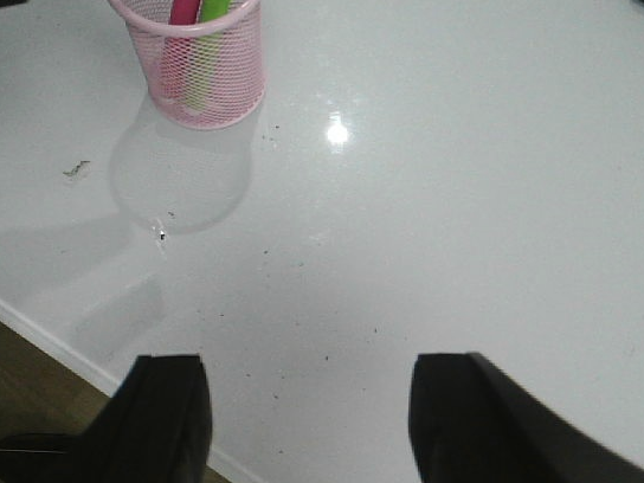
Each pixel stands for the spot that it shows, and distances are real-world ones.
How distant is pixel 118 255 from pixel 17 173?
0.090 m

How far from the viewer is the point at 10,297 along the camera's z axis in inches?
13.33

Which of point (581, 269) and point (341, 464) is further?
point (581, 269)

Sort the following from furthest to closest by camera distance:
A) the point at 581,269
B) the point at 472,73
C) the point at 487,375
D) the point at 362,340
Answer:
the point at 472,73, the point at 581,269, the point at 362,340, the point at 487,375

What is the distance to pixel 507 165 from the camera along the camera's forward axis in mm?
393

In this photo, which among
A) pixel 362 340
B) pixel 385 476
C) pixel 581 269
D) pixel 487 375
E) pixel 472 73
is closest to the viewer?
pixel 487 375

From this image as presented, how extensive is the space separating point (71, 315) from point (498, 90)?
31.8 cm

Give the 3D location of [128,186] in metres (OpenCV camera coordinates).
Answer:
(-0.124, -0.035, 0.370)

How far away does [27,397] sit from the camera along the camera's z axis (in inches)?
38.49

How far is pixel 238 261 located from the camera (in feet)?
1.168

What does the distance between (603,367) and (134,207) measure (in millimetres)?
296

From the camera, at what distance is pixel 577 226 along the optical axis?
1.244 ft

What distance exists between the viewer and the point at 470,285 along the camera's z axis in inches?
14.16

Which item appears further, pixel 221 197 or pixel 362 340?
pixel 221 197

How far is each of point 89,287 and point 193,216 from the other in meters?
0.075

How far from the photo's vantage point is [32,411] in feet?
3.182

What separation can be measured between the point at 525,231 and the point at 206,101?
21.6cm

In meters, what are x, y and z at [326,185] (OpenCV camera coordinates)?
(0.003, -0.037, 0.380)

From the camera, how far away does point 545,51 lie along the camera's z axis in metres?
0.430

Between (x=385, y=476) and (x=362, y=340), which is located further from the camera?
(x=362, y=340)

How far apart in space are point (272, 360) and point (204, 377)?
230 millimetres

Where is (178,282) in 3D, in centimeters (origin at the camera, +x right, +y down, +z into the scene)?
(-8.7, 2.5, 34.9)

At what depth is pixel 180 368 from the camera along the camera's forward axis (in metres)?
0.105
